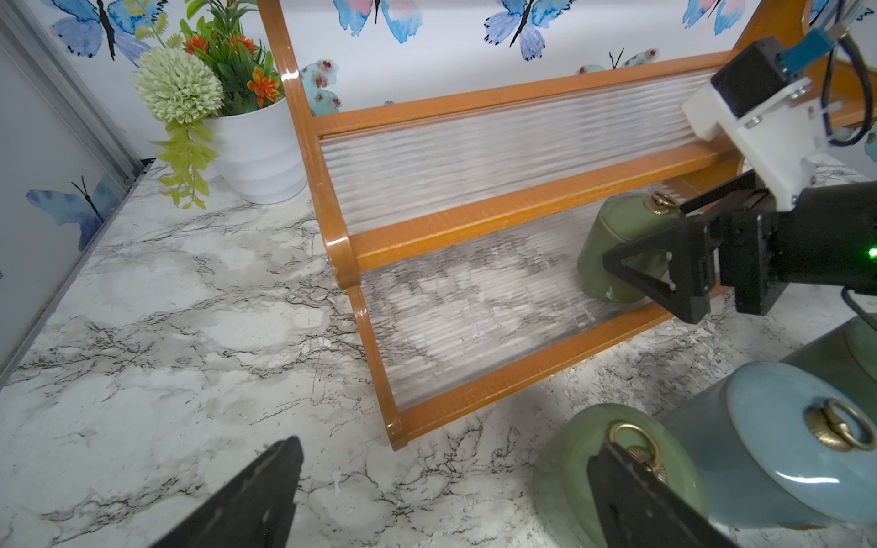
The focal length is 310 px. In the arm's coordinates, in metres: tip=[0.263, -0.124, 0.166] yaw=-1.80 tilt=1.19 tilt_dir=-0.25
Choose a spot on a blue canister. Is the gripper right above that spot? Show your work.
Blue canister: pixel (774, 436)
Spot straight below the gripper: (432, 516)
Error right in the picture ~ 0.181 m
Error up in the picture ~ 0.025 m
Picture right, in the arm's axes = (cos(yaw), sin(yaw)) = (cos(-1.80), sin(-1.80)) = (-0.227, -0.974)
Picture up, in the arm's axes = (-sin(yaw), cos(yaw)) = (0.974, -0.227)
Move = error right * picture right + error up * picture up = 0.181 * (-0.227, -0.974) + 0.025 * (0.974, -0.227) = (-0.017, -0.182) m
Goal = tip + move = (0.263, -0.124) + (-0.017, -0.182) = (0.246, -0.306) m
Length of the move = sqrt((-0.017)**2 + (-0.182)**2) = 0.183 m
Lined up (within 0.02 m)? 0.183 >= 0.02, so no
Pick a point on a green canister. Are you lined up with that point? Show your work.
Green canister: pixel (635, 213)
Spot straight below the gripper: (432, 516)
Error right in the picture ~ 0.162 m
Error up in the picture ~ 0.183 m
Picture right, in the arm's axes = (cos(yaw), sin(yaw)) = (cos(-1.80), sin(-1.80)) = (-0.227, -0.974)
Picture up, in the arm's axes = (-sin(yaw), cos(yaw)) = (0.974, -0.227)
Move = error right * picture right + error up * picture up = 0.162 * (-0.227, -0.974) + 0.183 * (0.974, -0.227) = (0.141, -0.199) m
Goal = tip + move = (0.263, -0.124) + (0.141, -0.199) = (0.404, -0.323) m
Length of the move = sqrt(0.141**2 + (-0.199)**2) = 0.244 m
Lined up (within 0.02 m)? 0.244 >= 0.02, so no
